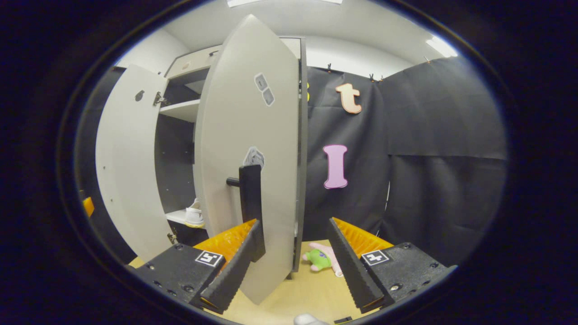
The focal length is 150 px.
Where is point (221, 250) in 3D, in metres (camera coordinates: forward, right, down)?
(0.081, -0.051, 0.071)

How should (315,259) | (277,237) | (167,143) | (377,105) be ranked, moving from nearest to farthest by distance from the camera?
(277,237) < (167,143) < (315,259) < (377,105)

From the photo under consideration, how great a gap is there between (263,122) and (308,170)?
0.722 meters

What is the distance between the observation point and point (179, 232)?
415mm

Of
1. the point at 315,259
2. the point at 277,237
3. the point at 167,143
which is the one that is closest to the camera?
the point at 277,237

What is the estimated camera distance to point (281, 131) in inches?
10.68

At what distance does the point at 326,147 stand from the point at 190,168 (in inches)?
31.81

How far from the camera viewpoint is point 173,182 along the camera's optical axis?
17.81 inches

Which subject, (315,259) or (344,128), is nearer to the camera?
(315,259)

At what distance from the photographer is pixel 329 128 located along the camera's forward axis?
905 mm

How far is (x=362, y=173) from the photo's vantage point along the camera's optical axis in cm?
91.6

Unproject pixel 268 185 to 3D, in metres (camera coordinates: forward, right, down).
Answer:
(0.247, -0.037, 0.038)

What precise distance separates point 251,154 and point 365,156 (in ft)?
2.996

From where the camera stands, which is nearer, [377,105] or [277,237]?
[277,237]

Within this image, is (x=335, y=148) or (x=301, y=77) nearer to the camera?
(x=301, y=77)

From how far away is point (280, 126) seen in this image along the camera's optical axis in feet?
0.874

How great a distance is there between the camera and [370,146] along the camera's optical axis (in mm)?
905

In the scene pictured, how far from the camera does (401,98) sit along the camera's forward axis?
68.4cm

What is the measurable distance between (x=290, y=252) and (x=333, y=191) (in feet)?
2.089

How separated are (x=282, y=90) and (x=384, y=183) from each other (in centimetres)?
102.5

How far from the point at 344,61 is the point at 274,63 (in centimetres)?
115.5

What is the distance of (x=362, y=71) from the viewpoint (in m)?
0.884

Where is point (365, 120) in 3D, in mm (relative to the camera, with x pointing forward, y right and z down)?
(896, 539, -372)
